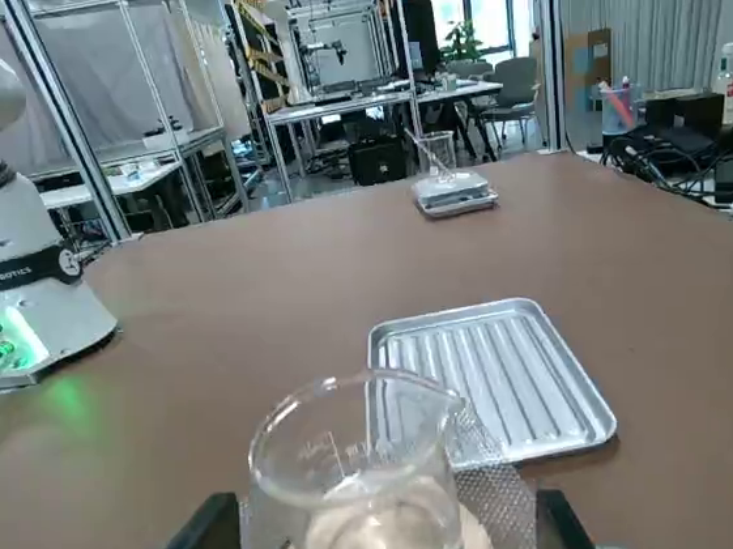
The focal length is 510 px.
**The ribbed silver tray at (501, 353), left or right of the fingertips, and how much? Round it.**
9 centimeters right

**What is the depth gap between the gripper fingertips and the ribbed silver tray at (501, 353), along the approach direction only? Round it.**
36 centimeters

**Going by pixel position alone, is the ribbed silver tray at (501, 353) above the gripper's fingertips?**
yes

